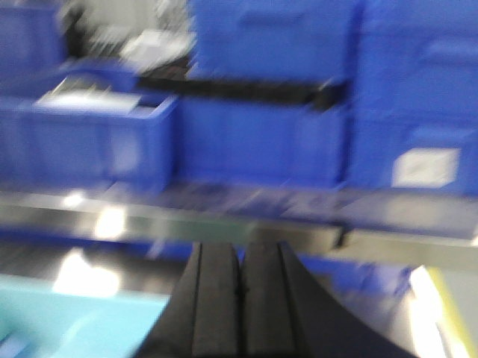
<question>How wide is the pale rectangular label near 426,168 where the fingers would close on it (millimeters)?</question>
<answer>About 78 mm</answer>
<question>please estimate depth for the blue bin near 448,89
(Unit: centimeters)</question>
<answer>About 63.5 cm</answer>
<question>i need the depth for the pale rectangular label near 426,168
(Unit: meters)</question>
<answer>About 0.704 m</answer>
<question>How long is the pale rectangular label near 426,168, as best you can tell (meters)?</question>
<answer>About 0.113 m</answer>
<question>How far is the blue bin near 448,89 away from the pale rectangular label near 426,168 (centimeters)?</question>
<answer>About 15.2 cm</answer>
